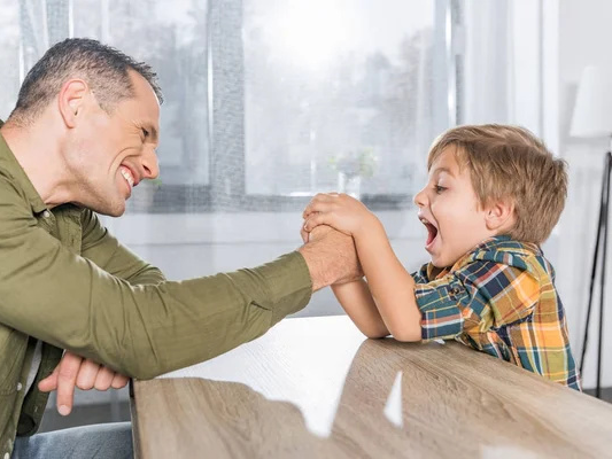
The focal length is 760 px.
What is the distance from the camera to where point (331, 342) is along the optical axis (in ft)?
4.41

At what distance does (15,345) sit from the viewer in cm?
118

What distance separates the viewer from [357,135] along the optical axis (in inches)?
136

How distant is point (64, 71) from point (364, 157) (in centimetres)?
222

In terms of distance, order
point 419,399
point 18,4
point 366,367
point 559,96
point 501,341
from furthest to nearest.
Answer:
point 559,96
point 18,4
point 501,341
point 366,367
point 419,399

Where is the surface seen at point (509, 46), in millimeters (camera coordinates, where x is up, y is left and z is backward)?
(850, -943, -3512)

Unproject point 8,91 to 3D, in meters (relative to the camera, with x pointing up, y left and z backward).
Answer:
(0.56, 1.20, -3.04)

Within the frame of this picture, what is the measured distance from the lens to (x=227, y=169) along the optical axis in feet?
10.8

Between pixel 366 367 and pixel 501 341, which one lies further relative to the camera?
pixel 501 341

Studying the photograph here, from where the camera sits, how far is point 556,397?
91cm

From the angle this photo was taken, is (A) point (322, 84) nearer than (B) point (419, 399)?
No

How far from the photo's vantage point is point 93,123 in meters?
1.34

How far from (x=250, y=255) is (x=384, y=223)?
0.64m

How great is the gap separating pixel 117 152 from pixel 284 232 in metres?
2.00

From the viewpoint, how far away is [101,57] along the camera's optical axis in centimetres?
136

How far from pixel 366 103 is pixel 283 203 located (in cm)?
60

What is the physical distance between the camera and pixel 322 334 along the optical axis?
56.2 inches

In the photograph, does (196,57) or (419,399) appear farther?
(196,57)

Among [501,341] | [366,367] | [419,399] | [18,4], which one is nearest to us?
[419,399]

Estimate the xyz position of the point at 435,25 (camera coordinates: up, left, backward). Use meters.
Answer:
(0.95, -0.61, -3.54)

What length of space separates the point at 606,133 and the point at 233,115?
160cm

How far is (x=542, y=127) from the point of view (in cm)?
354

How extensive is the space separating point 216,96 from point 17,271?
2.33 metres
